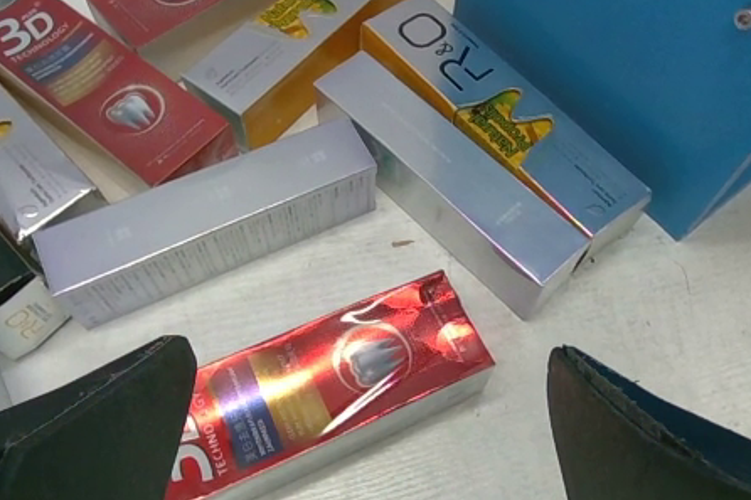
Prompt: How much lateral travel brings the tool tip in line with the red-and-silver box at (x=302, y=399)?
Response: Roughly 1.3 inches left for the red-and-silver box at (x=302, y=399).

Prompt: how far left or right do the fingers have to go to be in line with the red box at (x=88, y=81)
Response: Looks like 6.5 inches left.

Prompt: What's the lateral misalignment of the silver toothpaste box at (x=118, y=258) relative to the jaws?
Response: 4.9 inches left or so.

Prompt: How much reach is still needed along the approach axis to get level with the silver toothpaste box at (x=118, y=258)?
Response: 4.8 inches forward.

Prompt: How far ahead along the tool axis is the red box at (x=88, y=81) from the TCP?
Response: About 9.2 inches.

